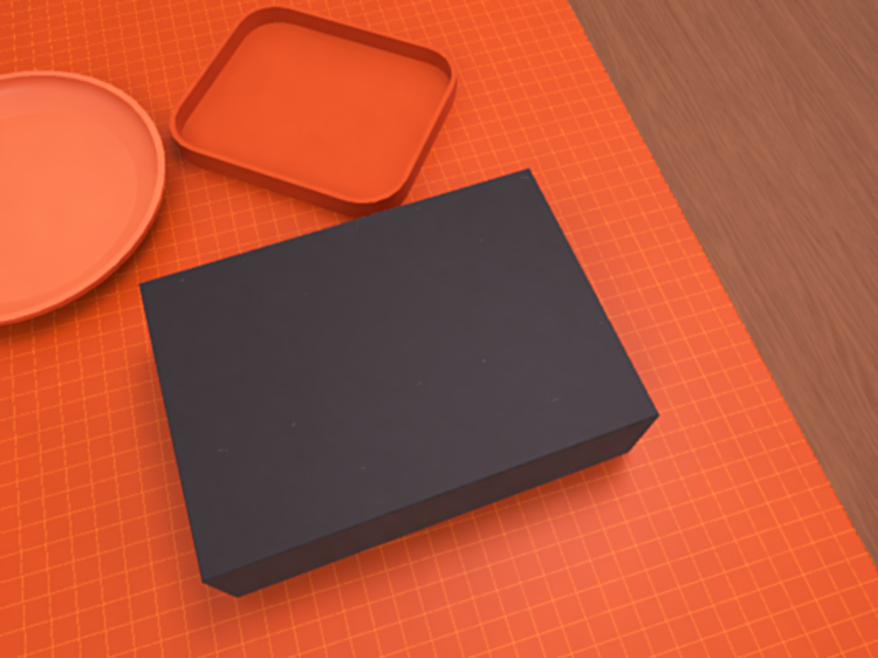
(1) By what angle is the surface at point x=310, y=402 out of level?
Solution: about 0°
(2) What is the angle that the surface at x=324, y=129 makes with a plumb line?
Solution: about 90°
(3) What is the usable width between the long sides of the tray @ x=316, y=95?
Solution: about 0.151 m
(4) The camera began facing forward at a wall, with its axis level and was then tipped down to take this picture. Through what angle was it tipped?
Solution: about 64°
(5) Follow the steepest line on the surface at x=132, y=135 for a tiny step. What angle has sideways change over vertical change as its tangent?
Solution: about 64°
